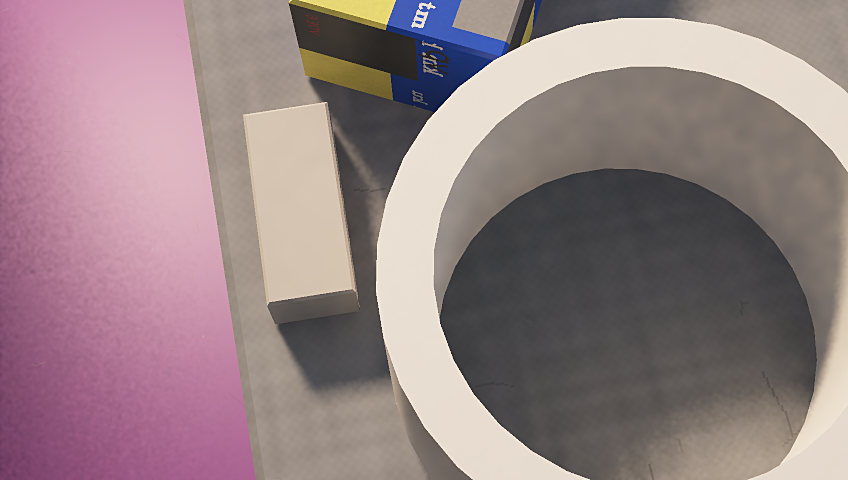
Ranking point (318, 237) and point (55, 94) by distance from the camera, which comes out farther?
point (55, 94)
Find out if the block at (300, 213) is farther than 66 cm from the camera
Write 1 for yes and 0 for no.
0
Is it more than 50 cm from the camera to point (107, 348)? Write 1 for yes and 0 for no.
1
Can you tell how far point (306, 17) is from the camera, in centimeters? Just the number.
27.9
